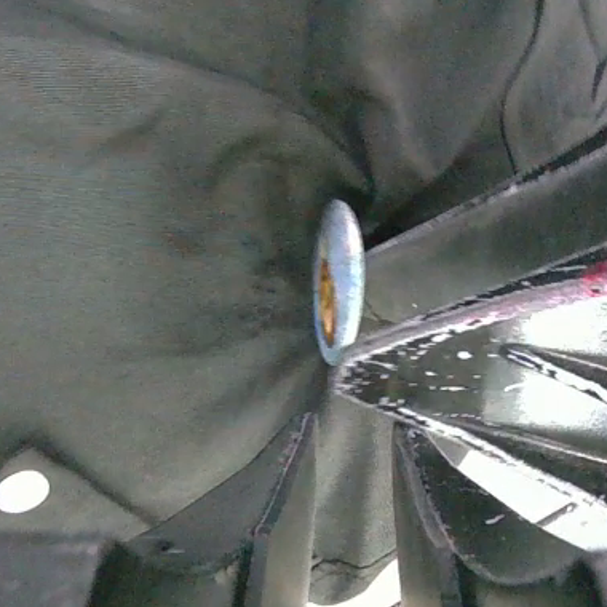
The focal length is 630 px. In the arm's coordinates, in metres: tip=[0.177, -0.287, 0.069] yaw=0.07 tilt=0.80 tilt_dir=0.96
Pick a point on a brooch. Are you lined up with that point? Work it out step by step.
Brooch: pixel (337, 280)
Going straight down, the gripper lands at: (268, 376)
Gap right in the image ≈ 0.008 m
Gap up in the image ≈ 0.032 m
Image right, in the arm's axes = (cos(yaw), sin(yaw)) = (cos(0.07), sin(0.07)) = (0.998, 0.070)
Image up, in the arm's axes = (-sin(yaw), cos(yaw)) = (-0.070, 0.998)
Move = gap right · image right + gap up · image up = 0.008 · (0.998, 0.070) + 0.032 · (-0.070, 0.998) = (0.006, 0.032) m
New position = tip + move = (0.177, -0.287) + (0.006, 0.032) = (0.183, -0.255) m
Length of the move = √(0.006² + 0.032²) = 0.033 m
Lined up (within 0.02 m)? 0.033 ≥ 0.02, so no
